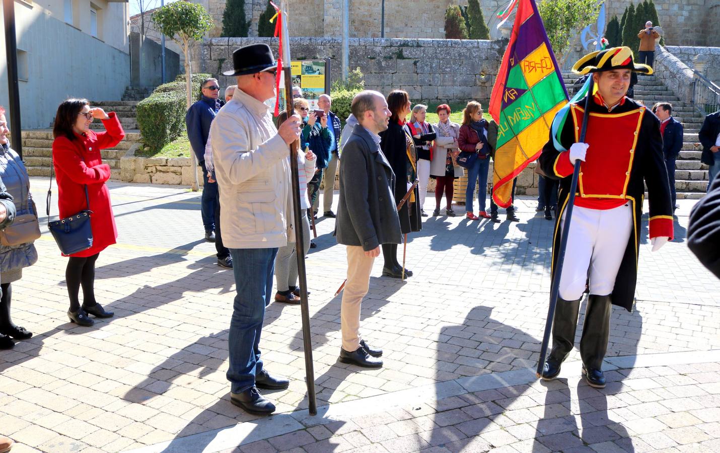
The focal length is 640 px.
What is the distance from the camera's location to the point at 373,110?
4340mm

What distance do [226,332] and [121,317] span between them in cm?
100

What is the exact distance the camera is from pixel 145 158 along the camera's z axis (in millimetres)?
14664

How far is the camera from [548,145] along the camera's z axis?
4.32 meters

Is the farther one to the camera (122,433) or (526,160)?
(526,160)

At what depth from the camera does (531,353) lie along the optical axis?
4.65m

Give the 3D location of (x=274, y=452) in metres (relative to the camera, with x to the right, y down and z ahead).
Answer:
(-0.43, 1.15, 3.24)

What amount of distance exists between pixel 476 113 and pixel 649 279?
4.21 metres

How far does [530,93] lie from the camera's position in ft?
20.4

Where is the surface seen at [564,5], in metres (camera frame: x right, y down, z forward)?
(6.11, -6.61, 19.09)

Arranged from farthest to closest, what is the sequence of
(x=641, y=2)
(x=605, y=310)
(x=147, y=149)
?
1. (x=641, y=2)
2. (x=147, y=149)
3. (x=605, y=310)

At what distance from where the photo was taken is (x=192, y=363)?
4410mm

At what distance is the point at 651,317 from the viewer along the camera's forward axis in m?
5.52

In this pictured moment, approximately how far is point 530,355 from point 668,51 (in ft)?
63.2

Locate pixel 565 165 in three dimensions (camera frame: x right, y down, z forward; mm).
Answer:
(1300, -384, 4051)

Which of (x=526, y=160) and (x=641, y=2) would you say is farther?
(x=641, y=2)

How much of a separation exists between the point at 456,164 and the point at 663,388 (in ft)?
22.0

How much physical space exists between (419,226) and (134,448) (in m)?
3.67

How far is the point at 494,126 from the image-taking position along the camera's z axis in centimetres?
1022

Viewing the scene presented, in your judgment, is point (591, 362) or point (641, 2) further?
point (641, 2)

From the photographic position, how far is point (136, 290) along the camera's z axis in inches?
241

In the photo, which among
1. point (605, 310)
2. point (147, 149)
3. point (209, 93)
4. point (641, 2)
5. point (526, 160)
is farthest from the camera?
point (641, 2)

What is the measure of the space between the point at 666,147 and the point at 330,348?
7.85 m
